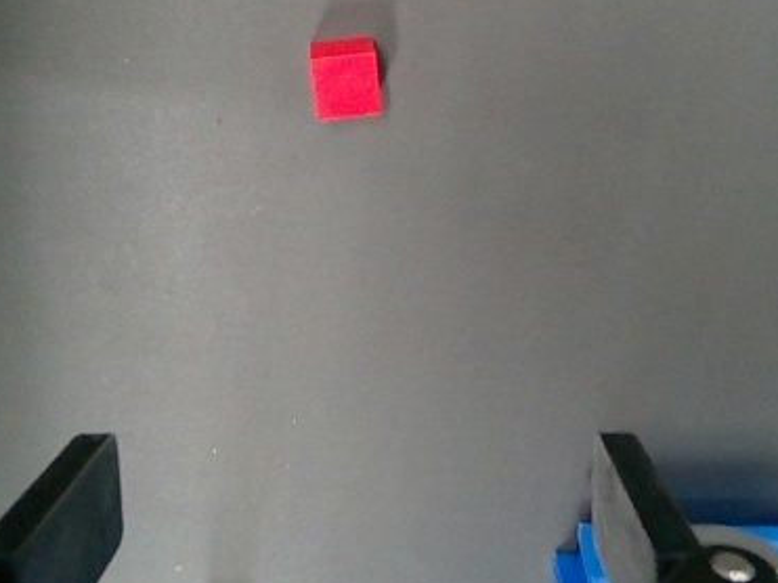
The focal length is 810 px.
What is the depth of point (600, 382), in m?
0.59
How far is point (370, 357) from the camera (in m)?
0.56
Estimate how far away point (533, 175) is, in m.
0.51
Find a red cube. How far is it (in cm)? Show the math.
Pixel: (344, 66)
Opposite edges: (314, 81), (378, 75)
Span in the image = √((378 - 314)² + (81 - 75)²) = 64 px
True span ≈ 3.5 cm
Distance from the camera = focal length × true span / span in the image = 810 × 3.5 / 64 = 44.3 cm
